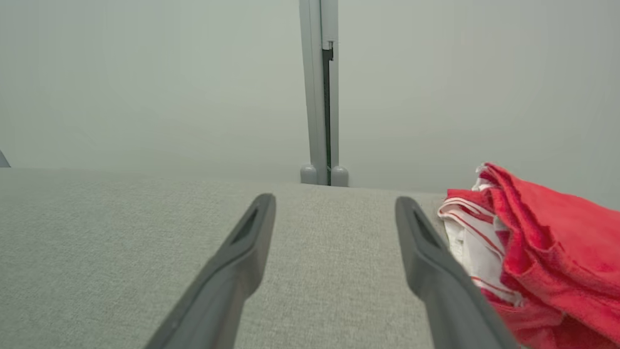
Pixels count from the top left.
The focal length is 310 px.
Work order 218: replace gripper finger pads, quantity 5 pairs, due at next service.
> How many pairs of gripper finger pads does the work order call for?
The work order calls for 5 pairs of gripper finger pads.
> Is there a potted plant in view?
No, there isn't.
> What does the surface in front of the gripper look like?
It is a flat, plain grey surface with a fine, fabric-like texture.
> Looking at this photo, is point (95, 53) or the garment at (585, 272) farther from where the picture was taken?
It's point (95, 53).
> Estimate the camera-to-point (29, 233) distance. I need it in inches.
About 13.0 inches from the camera.
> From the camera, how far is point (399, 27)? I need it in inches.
Its depth is about 20.8 inches.
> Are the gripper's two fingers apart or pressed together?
They are apart.
